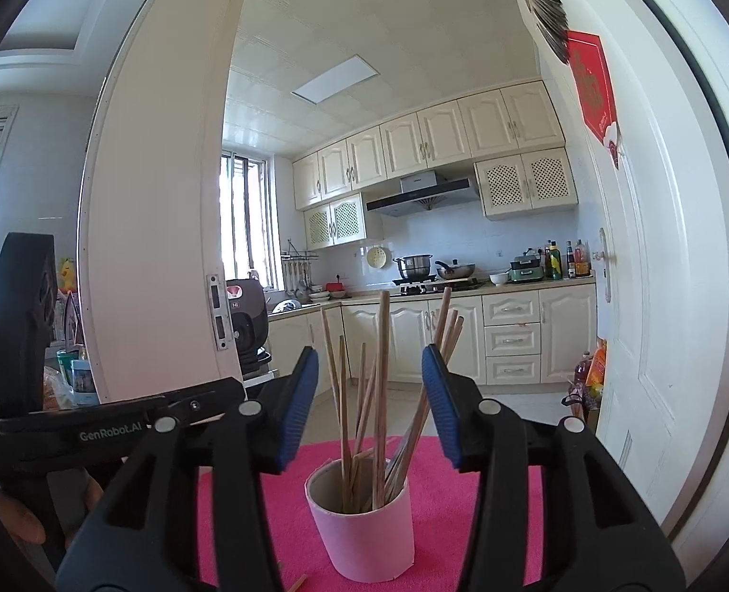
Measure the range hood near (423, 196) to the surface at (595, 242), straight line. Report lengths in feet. 4.5 feet
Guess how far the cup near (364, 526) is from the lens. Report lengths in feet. 0.5 feet
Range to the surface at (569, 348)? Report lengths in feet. 5.3 feet
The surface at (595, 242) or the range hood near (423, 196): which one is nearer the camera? the surface at (595, 242)
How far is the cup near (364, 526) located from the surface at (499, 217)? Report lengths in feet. 7.9 feet
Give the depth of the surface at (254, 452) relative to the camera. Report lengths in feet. 0.2 feet
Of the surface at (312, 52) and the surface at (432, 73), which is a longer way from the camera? the surface at (432, 73)
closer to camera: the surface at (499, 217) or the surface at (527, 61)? the surface at (527, 61)
